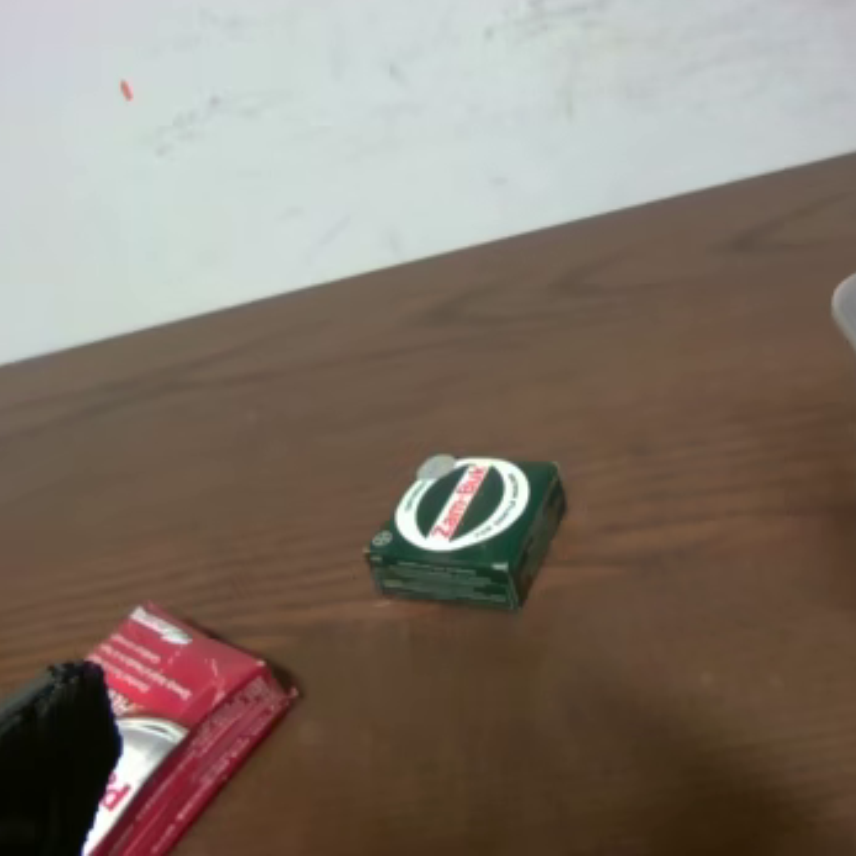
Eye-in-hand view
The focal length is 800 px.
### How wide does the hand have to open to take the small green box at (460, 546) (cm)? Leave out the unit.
6.6

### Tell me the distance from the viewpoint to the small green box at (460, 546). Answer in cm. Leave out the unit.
31.0

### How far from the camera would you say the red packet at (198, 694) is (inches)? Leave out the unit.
10.6

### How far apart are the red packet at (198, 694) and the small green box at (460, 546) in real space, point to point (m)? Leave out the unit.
0.106

